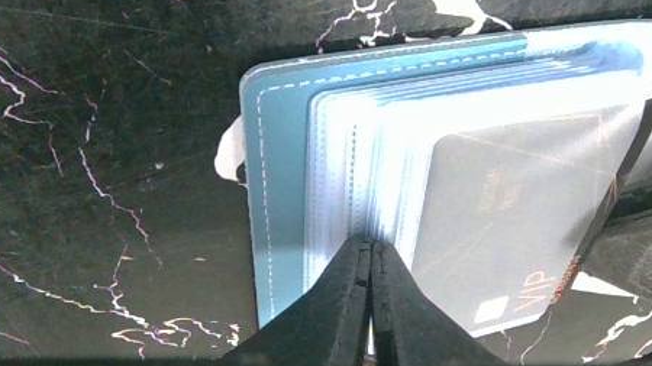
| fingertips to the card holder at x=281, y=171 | 3 centimetres. |
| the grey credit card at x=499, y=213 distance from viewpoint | 15 centimetres. |
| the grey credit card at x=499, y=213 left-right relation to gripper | Right. |
